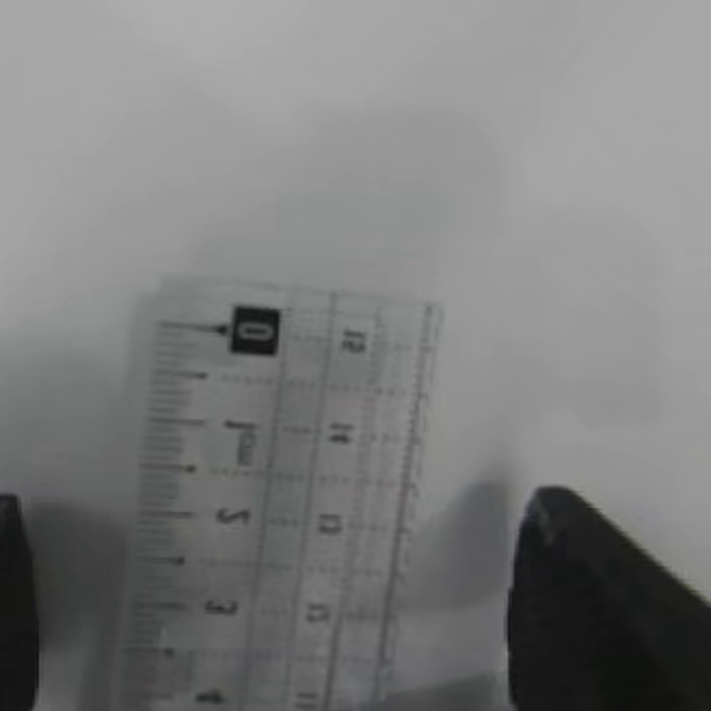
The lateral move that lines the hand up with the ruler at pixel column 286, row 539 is 2 millimetres to the right.
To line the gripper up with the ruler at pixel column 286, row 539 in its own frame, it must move 3 millimetres down.
